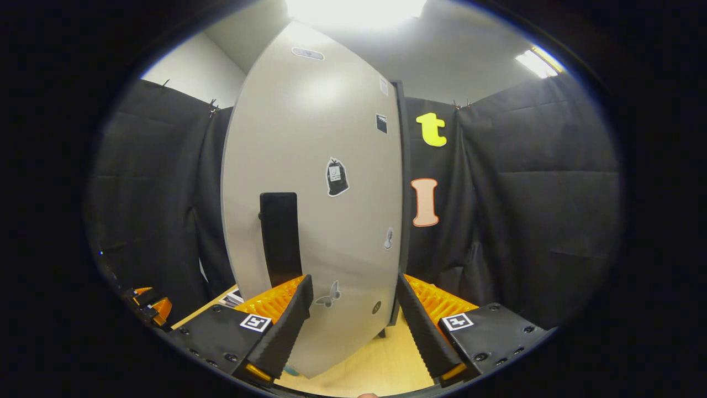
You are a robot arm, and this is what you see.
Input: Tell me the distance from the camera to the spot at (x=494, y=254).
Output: About 271 millimeters from the camera.
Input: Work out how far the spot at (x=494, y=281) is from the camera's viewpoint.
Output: Maybe 253 millimeters.
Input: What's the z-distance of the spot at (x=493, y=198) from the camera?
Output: The spot at (x=493, y=198) sits about 286 millimeters away.
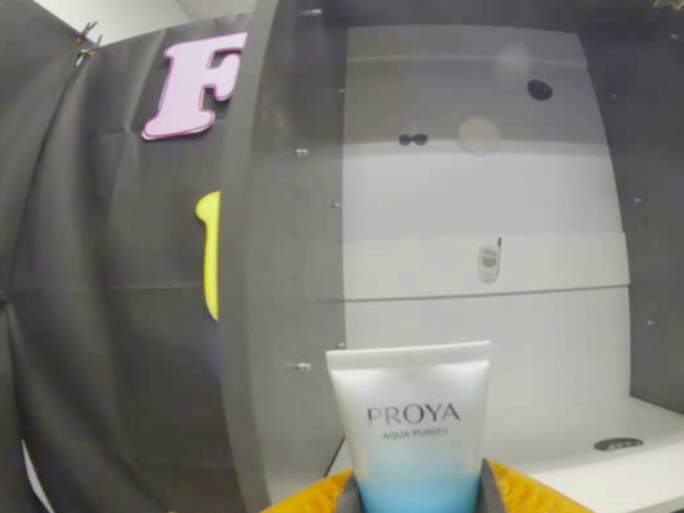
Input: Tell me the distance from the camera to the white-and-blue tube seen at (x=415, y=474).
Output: About 110 millimeters from the camera.
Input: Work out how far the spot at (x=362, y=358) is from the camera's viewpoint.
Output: Maybe 113 millimeters.
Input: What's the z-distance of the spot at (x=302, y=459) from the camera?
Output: The spot at (x=302, y=459) sits about 263 millimeters away.
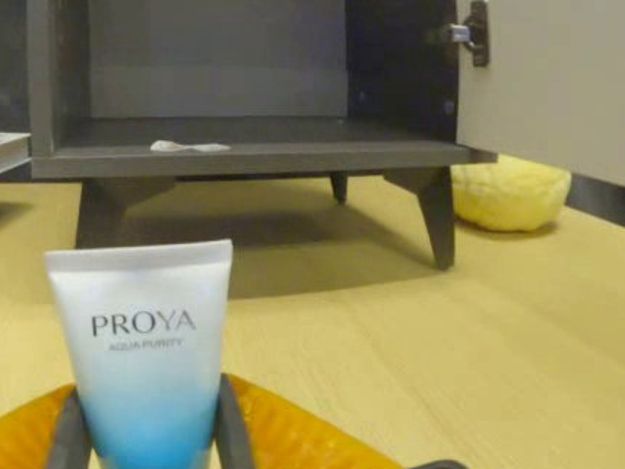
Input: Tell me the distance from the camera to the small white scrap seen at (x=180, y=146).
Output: About 344 millimeters from the camera.
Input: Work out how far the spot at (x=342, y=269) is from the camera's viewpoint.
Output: Maybe 484 millimeters.
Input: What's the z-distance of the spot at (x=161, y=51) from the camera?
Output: The spot at (x=161, y=51) sits about 539 millimeters away.
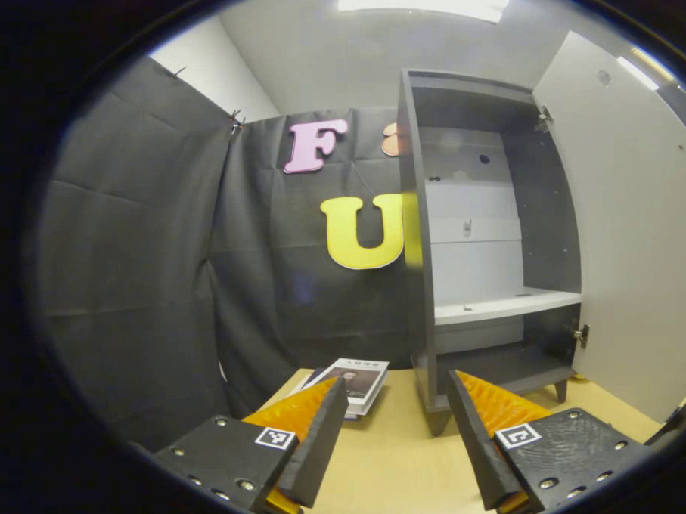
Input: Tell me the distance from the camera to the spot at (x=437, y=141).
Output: About 709 millimeters from the camera.
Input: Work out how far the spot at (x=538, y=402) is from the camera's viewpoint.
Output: Maybe 368 millimeters.
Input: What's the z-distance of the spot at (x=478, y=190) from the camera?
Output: The spot at (x=478, y=190) sits about 674 millimeters away.
